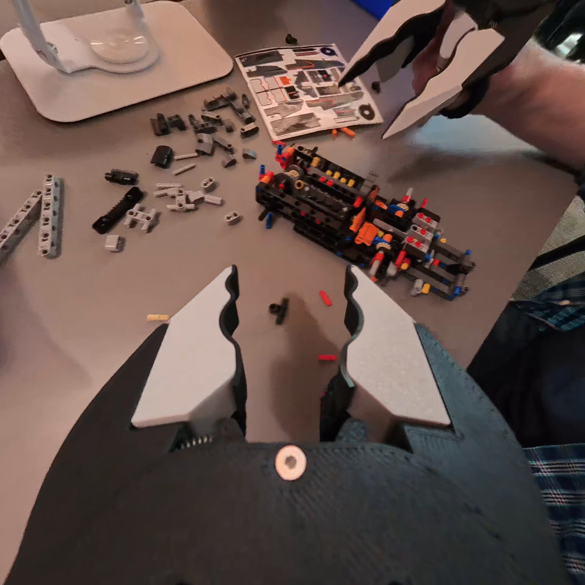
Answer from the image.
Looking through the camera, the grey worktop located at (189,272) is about 9 in away.
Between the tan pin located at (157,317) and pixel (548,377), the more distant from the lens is pixel (548,377).
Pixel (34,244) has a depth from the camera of 8 in.
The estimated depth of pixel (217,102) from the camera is 11 in.
